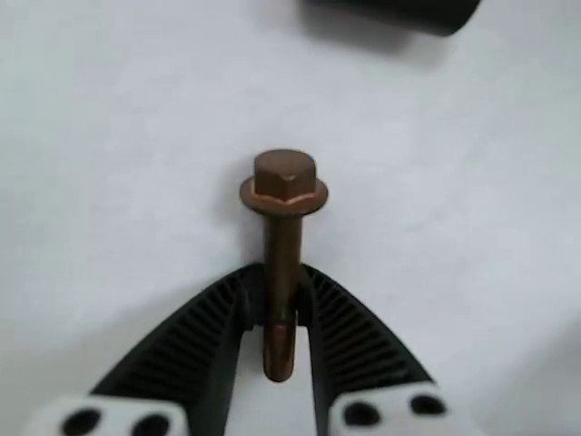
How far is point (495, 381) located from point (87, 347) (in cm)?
15.5

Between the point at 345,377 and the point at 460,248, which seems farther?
the point at 460,248

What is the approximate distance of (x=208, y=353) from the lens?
94 mm

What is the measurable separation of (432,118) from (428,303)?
0.066 m

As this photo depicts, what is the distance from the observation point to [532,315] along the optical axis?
15.8cm

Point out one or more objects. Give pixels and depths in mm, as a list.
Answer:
- white table (108, 136): 97 mm
- copper-coloured hex-flanged metal bolt (281, 231): 106 mm

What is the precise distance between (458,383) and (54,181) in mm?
161

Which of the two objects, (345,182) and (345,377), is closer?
(345,377)

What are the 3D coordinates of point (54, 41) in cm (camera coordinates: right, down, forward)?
(-5.0, -3.7, 8.7)

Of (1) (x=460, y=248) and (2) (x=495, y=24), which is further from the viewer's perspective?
(1) (x=460, y=248)

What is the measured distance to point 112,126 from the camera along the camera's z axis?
96 millimetres

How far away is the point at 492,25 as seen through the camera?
0.107 meters

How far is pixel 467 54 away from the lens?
0.358ft

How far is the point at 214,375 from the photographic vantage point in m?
0.090

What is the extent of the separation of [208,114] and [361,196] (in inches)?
1.96

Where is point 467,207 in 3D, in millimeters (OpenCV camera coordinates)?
(56, -3, 131)

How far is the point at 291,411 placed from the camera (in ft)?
0.494

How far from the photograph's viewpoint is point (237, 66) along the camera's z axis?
97 millimetres
